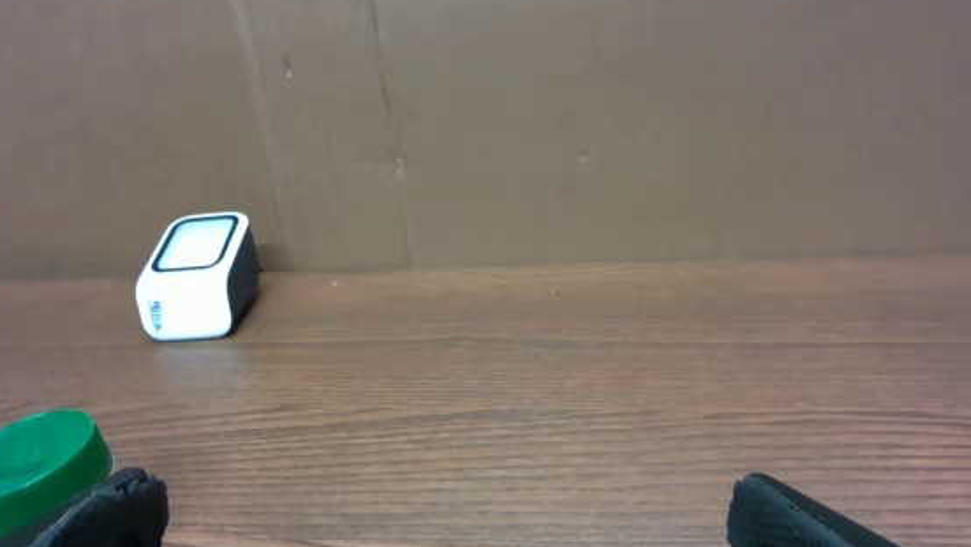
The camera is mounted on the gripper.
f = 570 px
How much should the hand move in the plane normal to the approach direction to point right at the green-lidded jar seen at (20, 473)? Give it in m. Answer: 0.208 metres to the left, 0.118 metres down
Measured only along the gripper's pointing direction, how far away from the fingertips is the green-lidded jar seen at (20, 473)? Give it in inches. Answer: around 5.3 inches
